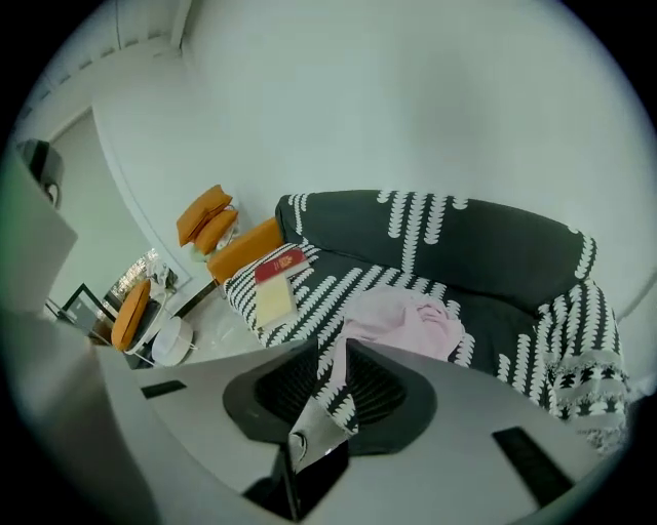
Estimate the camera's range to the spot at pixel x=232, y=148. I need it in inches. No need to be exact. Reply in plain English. From the lens, the spot at pixel x=232, y=148 is about 40 inches away.
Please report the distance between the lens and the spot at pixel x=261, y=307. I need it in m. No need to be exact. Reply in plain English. From the viewpoint of this photo, the spot at pixel x=261, y=307 is 0.58 metres away.
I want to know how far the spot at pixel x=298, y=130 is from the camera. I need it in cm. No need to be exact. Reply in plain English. The spot at pixel x=298, y=130 is at a depth of 62 centimetres.
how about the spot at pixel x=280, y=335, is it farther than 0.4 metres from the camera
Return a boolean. True
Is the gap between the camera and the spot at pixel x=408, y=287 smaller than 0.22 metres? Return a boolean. False
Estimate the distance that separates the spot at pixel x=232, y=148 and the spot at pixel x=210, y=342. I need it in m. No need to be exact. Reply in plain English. The actual distance between the spot at pixel x=232, y=148 and the spot at pixel x=210, y=342 is close to 1.67 metres.
